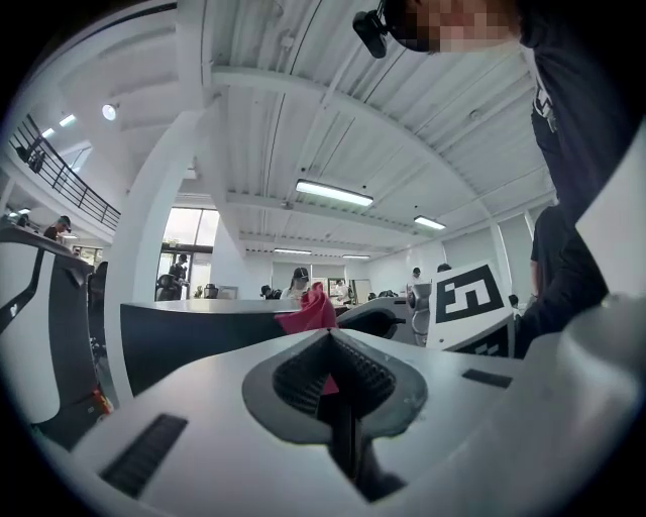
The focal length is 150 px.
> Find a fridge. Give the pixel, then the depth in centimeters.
There isn't a fridge in this view.
